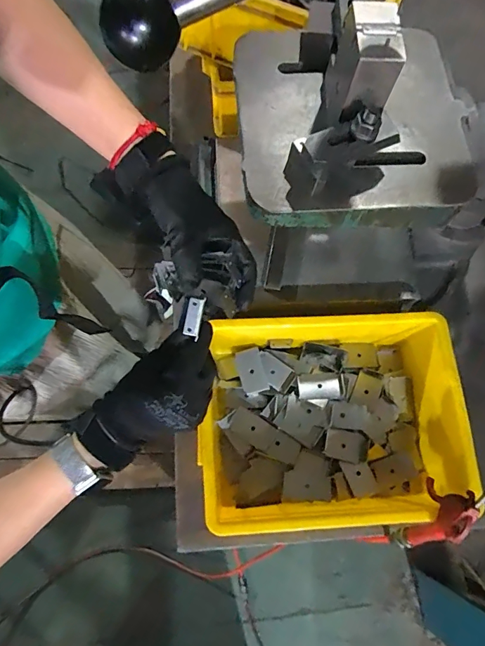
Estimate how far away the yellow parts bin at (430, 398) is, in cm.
58.4
